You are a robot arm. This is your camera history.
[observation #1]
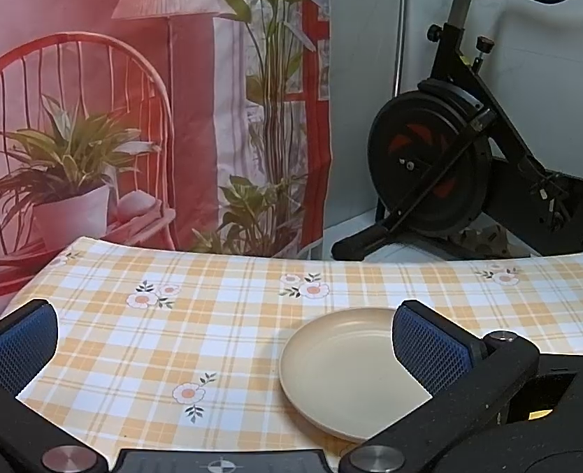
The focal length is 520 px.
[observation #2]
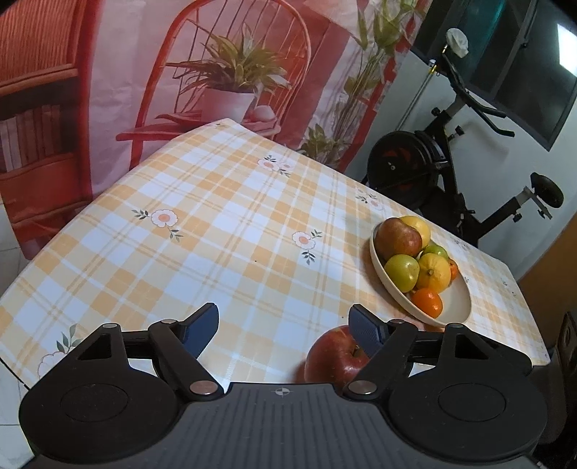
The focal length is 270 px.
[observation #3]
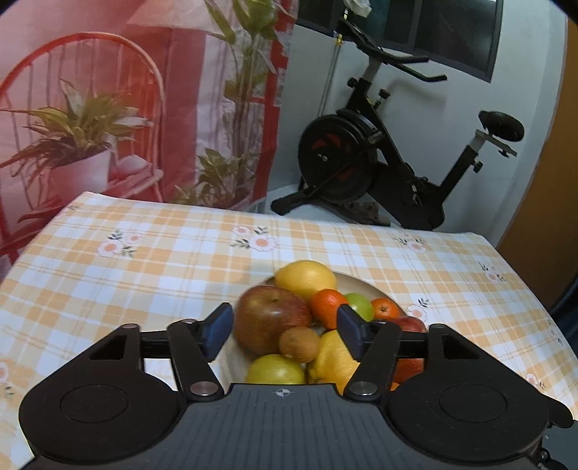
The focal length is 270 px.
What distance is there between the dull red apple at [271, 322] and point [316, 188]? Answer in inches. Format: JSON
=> {"estimate_in": 52.4}
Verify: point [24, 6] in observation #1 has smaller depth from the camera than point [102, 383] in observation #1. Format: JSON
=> {"estimate": false}
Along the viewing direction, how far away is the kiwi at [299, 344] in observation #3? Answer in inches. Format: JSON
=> {"estimate_in": 7.2}
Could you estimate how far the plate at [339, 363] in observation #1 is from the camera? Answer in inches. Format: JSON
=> {"estimate_in": 20.8}
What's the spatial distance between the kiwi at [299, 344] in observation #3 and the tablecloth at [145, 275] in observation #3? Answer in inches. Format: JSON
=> {"estimate_in": 8.2}
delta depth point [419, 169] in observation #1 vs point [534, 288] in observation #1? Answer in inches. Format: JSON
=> {"estimate_in": 38.6}
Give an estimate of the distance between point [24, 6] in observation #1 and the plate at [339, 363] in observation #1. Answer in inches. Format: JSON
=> {"estimate_in": 23.9}
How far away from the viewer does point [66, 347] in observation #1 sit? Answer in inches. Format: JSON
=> {"estimate_in": 21.0}
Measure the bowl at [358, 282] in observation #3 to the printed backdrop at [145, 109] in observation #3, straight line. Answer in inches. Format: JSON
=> {"estimate_in": 21.4}
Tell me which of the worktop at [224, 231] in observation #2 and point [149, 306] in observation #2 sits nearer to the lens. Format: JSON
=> {"estimate": "point [149, 306] in observation #2"}
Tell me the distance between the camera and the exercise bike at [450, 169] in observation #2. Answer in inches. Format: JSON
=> {"estimate_in": 46.2}
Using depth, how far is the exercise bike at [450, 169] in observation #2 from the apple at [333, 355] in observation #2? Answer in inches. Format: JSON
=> {"estimate_in": 55.0}
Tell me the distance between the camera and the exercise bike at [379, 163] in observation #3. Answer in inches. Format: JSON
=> {"estimate_in": 47.1}
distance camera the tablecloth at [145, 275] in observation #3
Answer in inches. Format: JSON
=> {"estimate_in": 11.4}
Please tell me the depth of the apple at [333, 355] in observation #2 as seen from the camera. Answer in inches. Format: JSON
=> {"estimate_in": 6.5}
